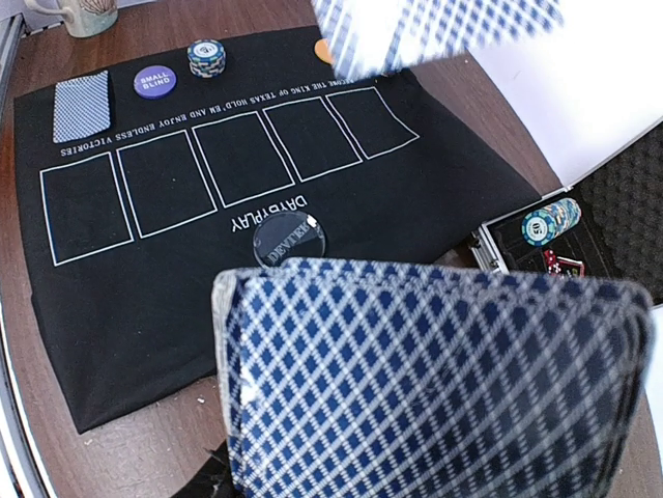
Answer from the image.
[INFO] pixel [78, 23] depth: 11.5in
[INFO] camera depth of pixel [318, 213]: 12.4in
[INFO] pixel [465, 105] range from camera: 17.9in
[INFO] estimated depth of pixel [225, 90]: 13.4in
